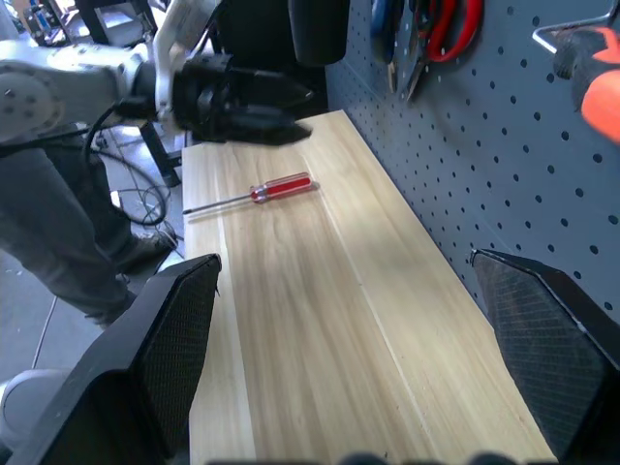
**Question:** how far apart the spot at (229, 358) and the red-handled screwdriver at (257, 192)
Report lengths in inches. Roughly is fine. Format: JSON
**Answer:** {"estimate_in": 9}

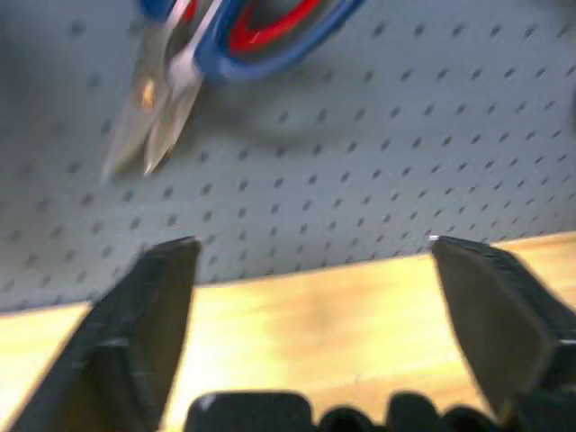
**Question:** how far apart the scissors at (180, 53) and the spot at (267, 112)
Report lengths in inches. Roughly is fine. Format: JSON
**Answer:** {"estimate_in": 2}

